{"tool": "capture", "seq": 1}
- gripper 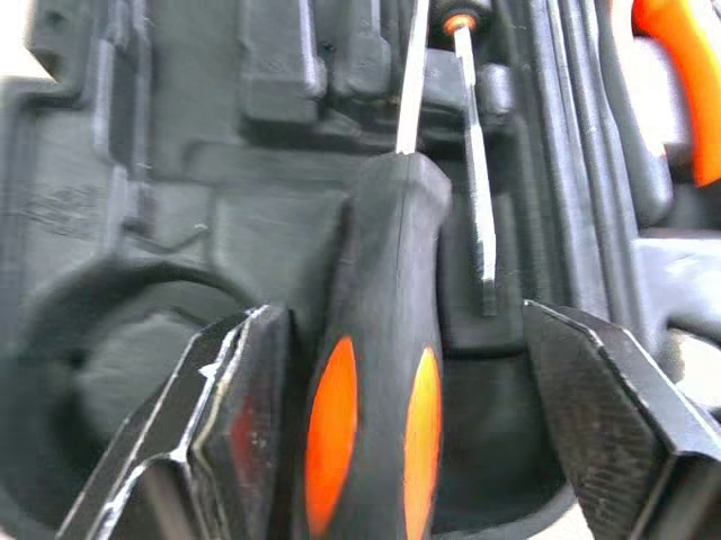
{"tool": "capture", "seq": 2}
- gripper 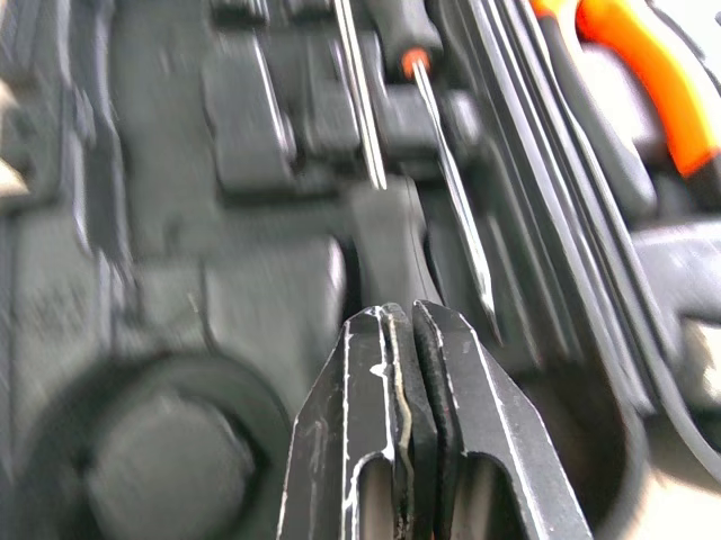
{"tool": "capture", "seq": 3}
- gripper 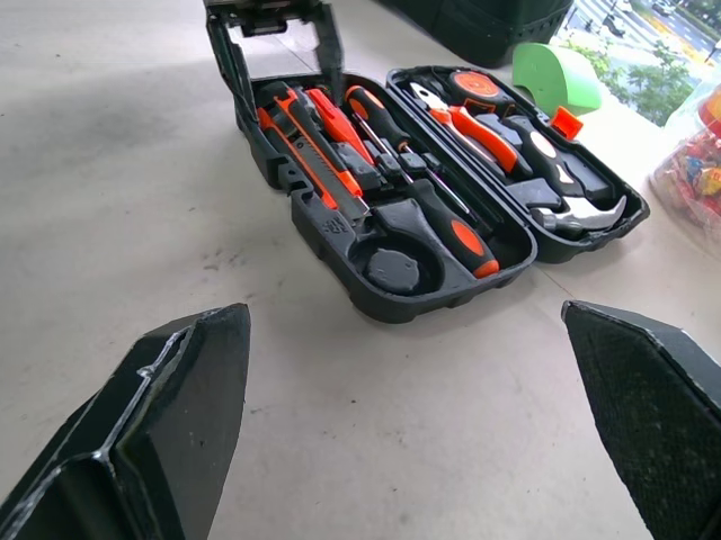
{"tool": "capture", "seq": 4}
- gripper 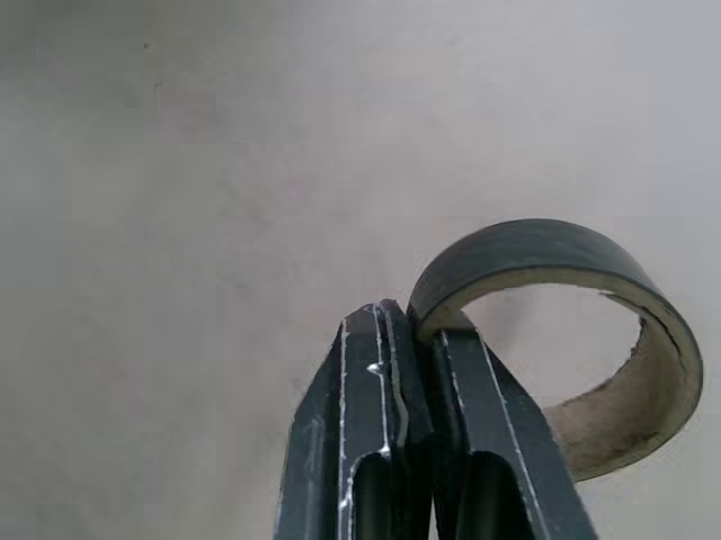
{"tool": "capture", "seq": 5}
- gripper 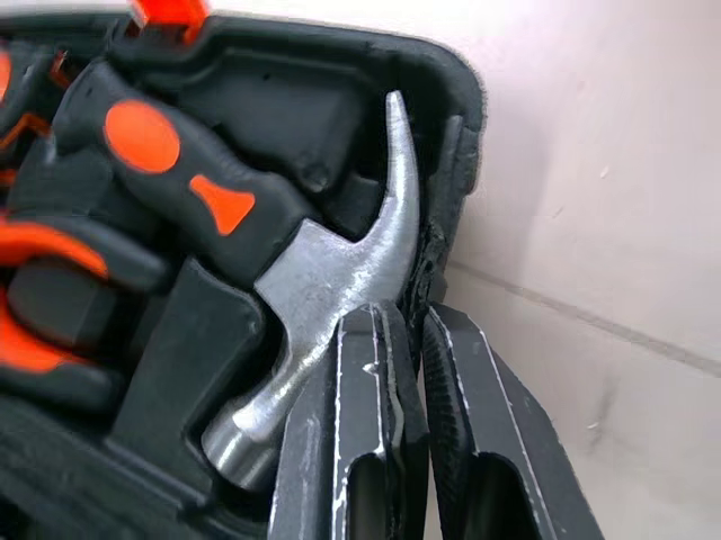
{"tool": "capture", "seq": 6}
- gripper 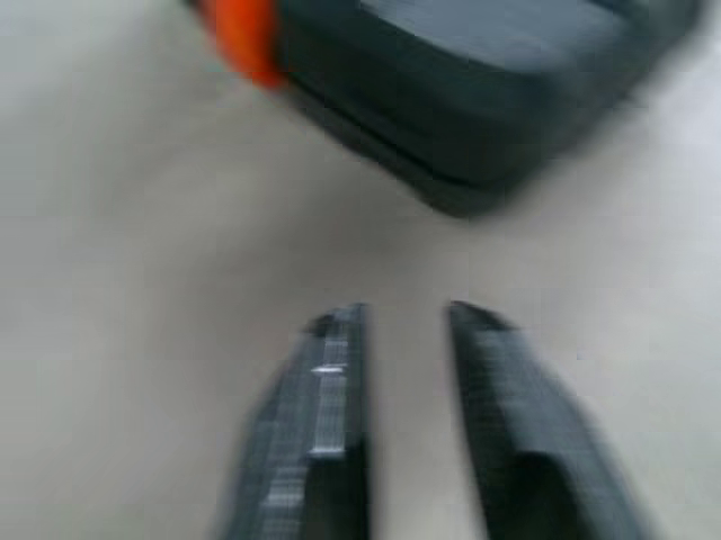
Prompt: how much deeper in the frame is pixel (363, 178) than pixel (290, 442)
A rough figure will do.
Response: It's 12 centimetres farther away.

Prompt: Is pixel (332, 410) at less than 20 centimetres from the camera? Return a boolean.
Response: True

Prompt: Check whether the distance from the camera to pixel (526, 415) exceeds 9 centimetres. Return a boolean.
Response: False

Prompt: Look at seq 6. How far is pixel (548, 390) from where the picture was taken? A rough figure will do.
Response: Looks like 6 centimetres.

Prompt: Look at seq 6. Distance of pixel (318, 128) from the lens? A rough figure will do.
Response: Its depth is about 19 centimetres.

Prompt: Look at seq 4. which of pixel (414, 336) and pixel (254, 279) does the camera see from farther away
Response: pixel (254, 279)

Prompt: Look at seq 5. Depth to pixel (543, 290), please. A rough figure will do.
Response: About 12 centimetres.

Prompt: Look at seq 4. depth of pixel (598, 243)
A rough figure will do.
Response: 7 centimetres, roughly.

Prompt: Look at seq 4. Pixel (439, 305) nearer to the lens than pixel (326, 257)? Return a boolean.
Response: True

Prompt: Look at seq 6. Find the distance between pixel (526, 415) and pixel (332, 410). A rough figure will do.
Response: The distance is about 3 centimetres.

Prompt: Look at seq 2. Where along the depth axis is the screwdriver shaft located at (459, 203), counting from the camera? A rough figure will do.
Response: That's 12 centimetres.

